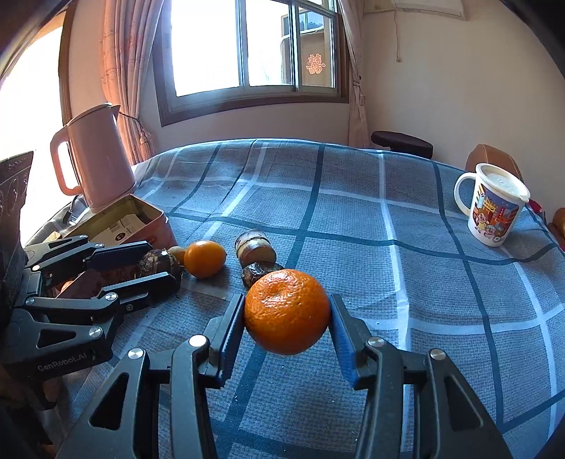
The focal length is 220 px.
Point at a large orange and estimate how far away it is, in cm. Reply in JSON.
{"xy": [287, 305], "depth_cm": 9.8}
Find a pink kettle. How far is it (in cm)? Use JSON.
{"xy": [114, 172], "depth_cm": 34.3}
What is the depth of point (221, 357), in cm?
7.2
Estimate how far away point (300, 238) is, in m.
0.243
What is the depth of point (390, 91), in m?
1.707
